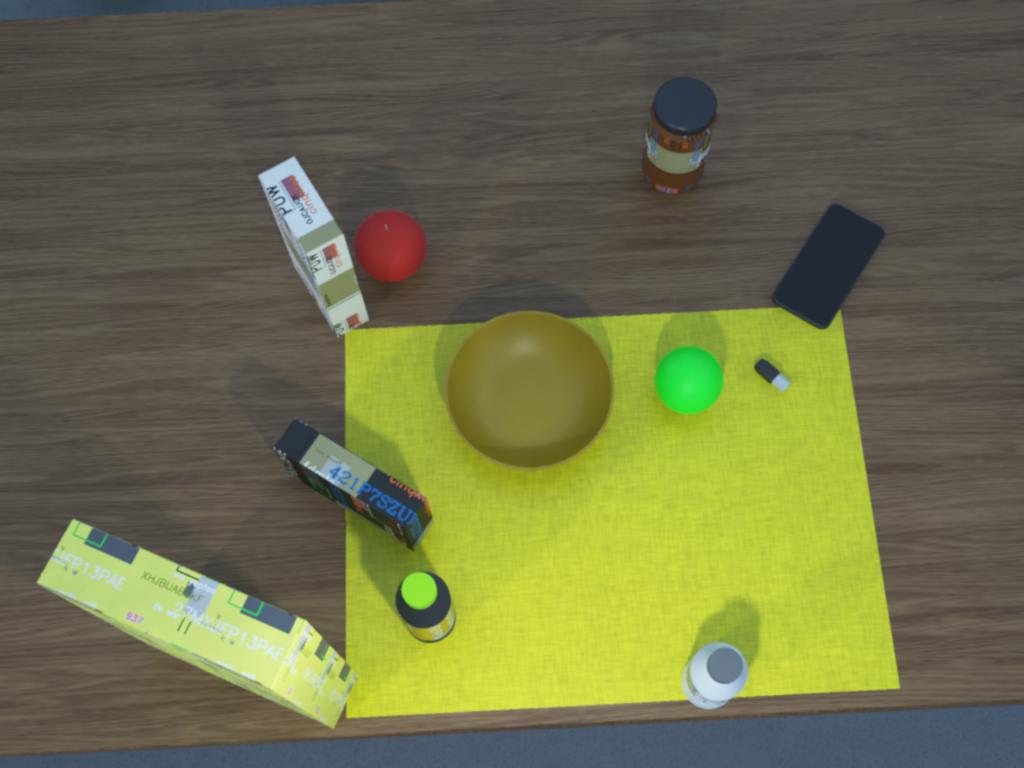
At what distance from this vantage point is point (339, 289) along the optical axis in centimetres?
122.8

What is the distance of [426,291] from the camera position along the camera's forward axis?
133.6 centimetres

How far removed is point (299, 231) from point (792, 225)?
0.549 meters

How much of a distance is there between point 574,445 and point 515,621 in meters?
0.184

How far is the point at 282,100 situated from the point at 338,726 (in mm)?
703

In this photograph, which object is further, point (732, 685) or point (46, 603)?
point (46, 603)

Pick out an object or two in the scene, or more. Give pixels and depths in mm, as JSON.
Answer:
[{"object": "ball", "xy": [688, 379], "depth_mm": 1224}, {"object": "bowl", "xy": [529, 390], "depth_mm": 1290}]

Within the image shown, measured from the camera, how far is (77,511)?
125.4cm

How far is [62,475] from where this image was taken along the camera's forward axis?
4.160 ft

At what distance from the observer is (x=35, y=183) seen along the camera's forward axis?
1389mm

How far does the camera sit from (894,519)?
4.070 ft

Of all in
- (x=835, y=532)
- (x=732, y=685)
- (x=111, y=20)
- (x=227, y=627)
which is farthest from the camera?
(x=111, y=20)

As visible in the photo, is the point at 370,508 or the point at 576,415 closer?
the point at 370,508

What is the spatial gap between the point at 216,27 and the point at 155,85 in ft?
0.335

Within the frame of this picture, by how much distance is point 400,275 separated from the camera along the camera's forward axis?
4.269 feet

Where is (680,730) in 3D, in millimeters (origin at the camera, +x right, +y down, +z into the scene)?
(271, 558, 1998)

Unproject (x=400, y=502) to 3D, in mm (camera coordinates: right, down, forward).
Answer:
(-104, 111, 1158)

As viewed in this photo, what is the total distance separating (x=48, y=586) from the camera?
3.016 feet
